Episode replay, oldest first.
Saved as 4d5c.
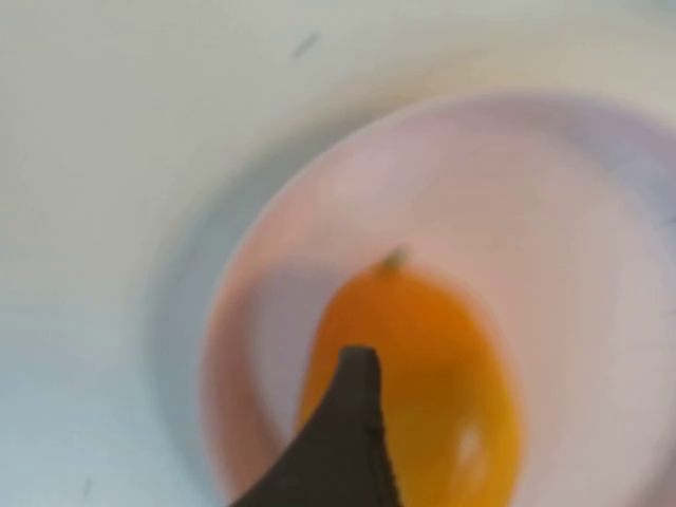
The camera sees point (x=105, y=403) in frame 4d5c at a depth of two hundred forty millimetres.
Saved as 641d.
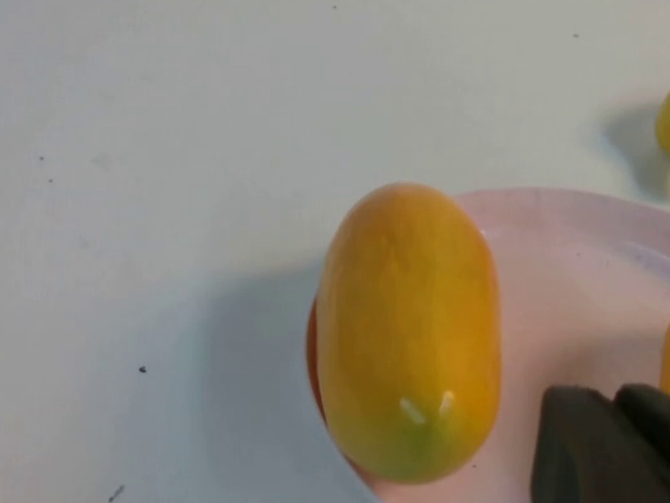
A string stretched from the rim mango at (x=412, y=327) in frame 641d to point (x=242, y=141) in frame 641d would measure two hundred twenty-one millimetres.
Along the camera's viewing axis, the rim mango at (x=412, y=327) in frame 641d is one hundred ninety-seven millimetres out.
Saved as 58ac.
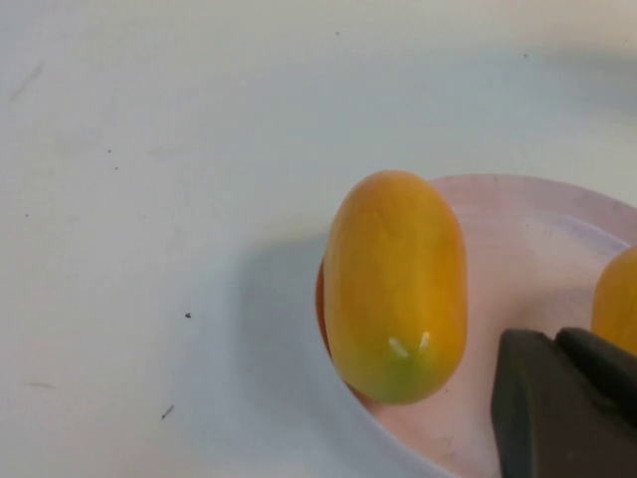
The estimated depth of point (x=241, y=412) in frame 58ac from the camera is two hundred forty-two millimetres.
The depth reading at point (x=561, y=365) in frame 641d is two hundred eighty millimetres.
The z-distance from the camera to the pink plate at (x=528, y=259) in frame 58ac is three hundred two millimetres.
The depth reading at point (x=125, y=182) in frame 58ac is three hundred fifty-six millimetres.
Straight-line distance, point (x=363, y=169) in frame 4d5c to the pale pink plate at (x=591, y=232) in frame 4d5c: seventy-five millimetres.
